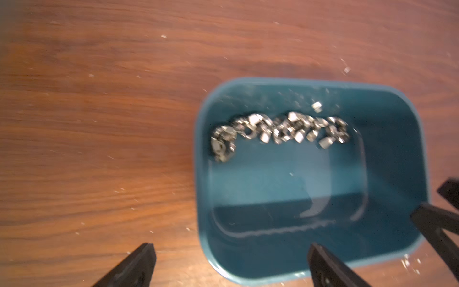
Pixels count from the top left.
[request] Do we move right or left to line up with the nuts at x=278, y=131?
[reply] I'm going with right.
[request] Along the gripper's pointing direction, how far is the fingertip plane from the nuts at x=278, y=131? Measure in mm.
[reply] The nuts at x=278, y=131: 131 millimetres.
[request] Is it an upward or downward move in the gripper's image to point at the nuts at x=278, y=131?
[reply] Camera frame says up.
